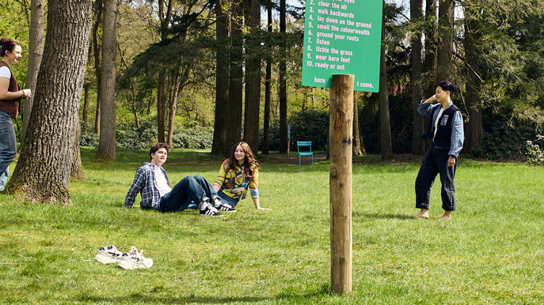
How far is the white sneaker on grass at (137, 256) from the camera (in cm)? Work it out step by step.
Edge pixels: (117, 262), (152, 260)
True span ≈ 33.9 cm
Span in the image = √((152 − 117)² + (262 − 260)²) = 35 px
Focal length ≈ 590 px
Distance = focal length × true span / span in the image = 590 × 33.9 / 35 = 571.5 cm
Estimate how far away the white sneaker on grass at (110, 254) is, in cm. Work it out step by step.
Edge pixels: (95, 254), (122, 254)
True span ≈ 25.6 cm
Span in the image = 122 − 95 = 27 px
Distance = focal length × true span / span in the image = 590 × 25.6 / 27 = 559.4 cm
